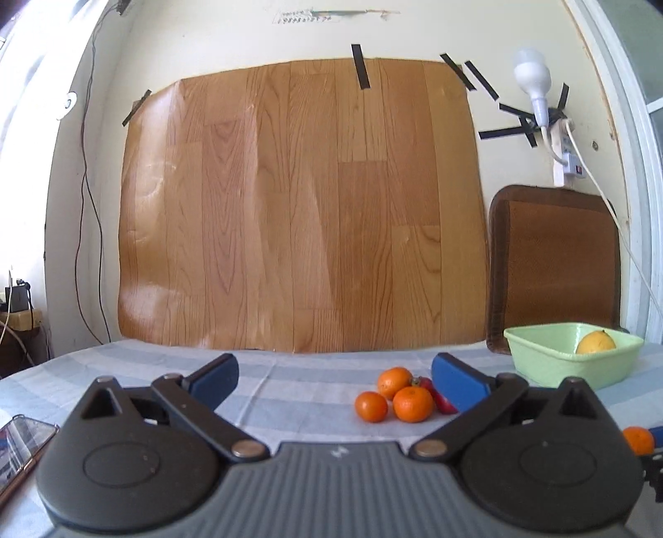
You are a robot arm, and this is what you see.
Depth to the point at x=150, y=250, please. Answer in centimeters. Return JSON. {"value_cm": 56.6}
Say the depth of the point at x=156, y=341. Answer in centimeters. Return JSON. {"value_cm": 53.9}
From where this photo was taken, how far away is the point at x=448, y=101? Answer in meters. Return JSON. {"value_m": 0.504}
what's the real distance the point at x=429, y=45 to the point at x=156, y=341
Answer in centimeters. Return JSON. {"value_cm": 84.9}
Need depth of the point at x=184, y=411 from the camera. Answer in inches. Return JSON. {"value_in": 2.7}
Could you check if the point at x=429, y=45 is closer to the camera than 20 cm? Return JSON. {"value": false}
